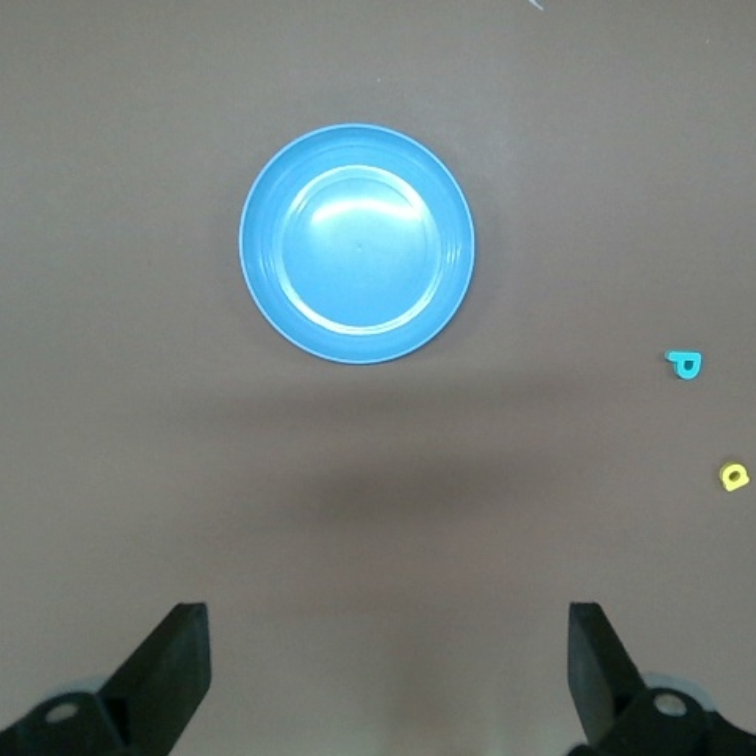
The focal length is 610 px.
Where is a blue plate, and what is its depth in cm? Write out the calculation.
Position in the image: (355, 235)
Edges: (356, 125), (356, 363)
Size in pixels = 363 − 125 = 238 px
Real size ≈ 19.8 cm
Depth = focal length × real size ÷ size in pixels = 610 × 19.8 ÷ 238 = 50.7 cm
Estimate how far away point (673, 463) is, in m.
0.589
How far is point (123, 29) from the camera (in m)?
0.493
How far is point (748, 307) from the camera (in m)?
0.562
